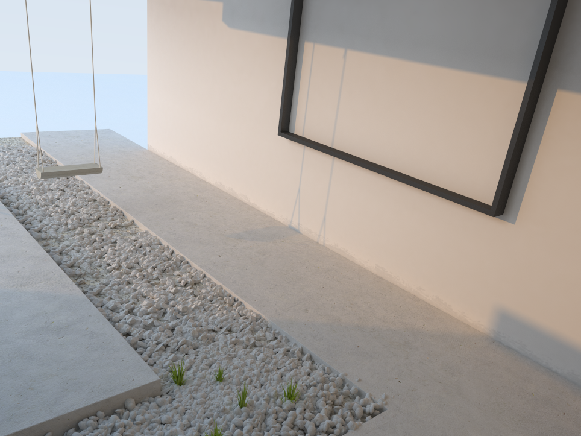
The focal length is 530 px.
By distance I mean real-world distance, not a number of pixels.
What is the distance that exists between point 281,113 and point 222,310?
1780mm

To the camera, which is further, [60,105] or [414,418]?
[60,105]

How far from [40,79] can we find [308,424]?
14.2m

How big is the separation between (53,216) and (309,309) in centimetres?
232

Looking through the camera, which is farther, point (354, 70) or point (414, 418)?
point (354, 70)

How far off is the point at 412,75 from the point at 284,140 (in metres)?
1.36

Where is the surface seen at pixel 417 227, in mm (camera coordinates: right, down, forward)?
(846, 61, 3545)

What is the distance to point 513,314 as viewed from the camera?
10.1 feet

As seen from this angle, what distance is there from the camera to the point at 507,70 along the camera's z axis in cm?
294

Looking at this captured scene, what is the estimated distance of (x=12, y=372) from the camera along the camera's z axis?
2.35 metres

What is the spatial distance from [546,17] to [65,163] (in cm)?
454

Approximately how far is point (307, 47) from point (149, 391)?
9.05ft

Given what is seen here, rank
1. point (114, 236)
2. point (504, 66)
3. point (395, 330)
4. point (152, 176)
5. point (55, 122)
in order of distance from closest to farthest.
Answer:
point (504, 66) → point (395, 330) → point (114, 236) → point (152, 176) → point (55, 122)

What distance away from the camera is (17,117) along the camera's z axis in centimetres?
1006

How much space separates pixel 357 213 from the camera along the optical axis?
3.94 metres

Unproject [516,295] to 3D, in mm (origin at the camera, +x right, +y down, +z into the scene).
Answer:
(1321, 453, 3064)

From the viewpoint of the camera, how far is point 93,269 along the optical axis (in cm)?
358

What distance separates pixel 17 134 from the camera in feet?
29.4

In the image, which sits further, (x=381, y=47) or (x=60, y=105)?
(x=60, y=105)

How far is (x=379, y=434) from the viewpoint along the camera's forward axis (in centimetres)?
232

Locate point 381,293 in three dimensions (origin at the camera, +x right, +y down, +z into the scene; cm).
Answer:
(62, 52, 360)

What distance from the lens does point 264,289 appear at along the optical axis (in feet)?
11.4

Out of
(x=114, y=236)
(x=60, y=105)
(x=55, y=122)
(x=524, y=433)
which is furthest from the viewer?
(x=60, y=105)
